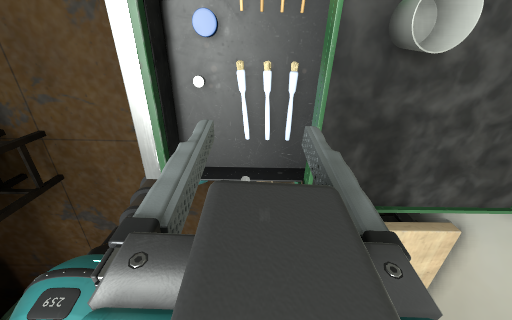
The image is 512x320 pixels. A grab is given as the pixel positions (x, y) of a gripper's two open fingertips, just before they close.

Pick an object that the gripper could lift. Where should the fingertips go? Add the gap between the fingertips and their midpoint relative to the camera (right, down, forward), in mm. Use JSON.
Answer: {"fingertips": [[229, 99], [257, 97]], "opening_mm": 58, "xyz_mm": [-26, -130, 455]}

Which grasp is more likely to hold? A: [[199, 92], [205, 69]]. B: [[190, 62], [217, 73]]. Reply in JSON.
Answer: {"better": "A", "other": "misses"}

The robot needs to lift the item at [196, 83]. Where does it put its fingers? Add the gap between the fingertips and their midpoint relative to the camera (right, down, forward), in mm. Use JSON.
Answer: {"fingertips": [[193, 69], [205, 90]], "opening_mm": 45, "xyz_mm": [-114, -162, 437]}

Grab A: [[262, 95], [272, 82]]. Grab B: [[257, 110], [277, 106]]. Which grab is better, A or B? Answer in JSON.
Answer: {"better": "B", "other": "finger_hits_object"}

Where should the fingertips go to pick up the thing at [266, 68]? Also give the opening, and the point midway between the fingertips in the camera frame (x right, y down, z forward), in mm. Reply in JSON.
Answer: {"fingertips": [[259, 105], [275, 104]], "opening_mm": 35, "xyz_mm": [24, -118, 463]}

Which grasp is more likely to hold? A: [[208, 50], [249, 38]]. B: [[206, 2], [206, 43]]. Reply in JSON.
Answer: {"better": "B", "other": "misses"}

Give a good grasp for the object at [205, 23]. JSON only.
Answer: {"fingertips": [[199, 41], [214, 4]]}

